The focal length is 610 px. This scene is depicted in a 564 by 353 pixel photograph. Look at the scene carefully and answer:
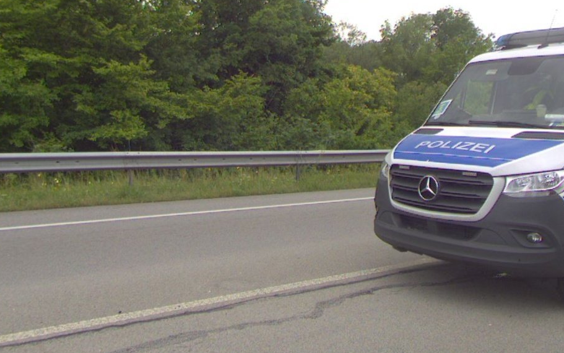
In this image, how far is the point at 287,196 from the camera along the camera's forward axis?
1097 cm

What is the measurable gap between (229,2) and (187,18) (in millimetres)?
3982

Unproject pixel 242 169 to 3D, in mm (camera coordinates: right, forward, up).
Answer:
(-960, 14616, 160)

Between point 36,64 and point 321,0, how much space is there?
1464cm

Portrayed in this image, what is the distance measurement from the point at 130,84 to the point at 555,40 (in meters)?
10.5

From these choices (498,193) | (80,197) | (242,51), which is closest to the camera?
(498,193)

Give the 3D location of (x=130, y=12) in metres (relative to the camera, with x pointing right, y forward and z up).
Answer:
(-5.02, 19.47, 5.20)

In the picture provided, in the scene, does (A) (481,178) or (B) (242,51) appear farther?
(B) (242,51)

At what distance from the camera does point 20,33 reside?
1648 centimetres

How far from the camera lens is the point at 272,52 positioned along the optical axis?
923 inches

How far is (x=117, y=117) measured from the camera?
1476 cm

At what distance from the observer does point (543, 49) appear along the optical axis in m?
6.04

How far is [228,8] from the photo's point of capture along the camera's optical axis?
21922mm

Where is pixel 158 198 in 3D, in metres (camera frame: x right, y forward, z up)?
(-2.08, 10.20, -0.35)

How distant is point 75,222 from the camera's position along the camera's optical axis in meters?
7.89

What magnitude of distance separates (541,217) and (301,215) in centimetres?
462

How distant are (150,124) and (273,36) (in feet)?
17.7

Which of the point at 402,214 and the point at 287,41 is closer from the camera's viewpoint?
the point at 402,214

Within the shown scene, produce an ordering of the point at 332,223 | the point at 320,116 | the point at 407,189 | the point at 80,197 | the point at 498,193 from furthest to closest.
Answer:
the point at 320,116 > the point at 80,197 > the point at 332,223 > the point at 407,189 > the point at 498,193

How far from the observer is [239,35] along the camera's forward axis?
68.4 ft

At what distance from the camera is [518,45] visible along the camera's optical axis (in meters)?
6.59

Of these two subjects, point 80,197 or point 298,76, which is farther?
point 298,76

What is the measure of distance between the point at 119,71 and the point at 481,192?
1102 cm
